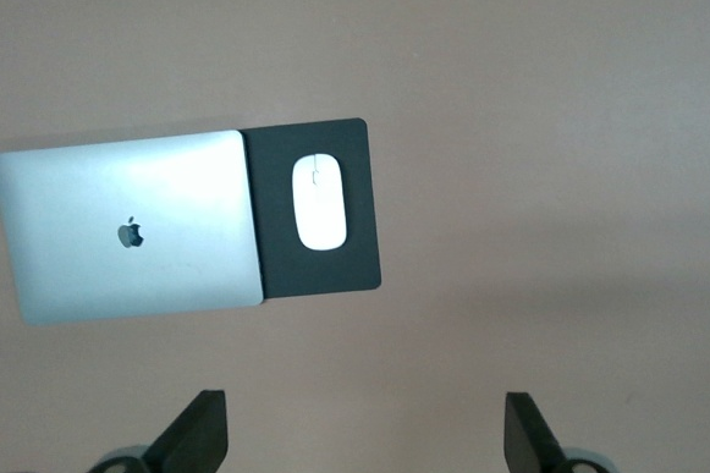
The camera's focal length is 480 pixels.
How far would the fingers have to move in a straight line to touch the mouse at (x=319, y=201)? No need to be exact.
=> 42cm
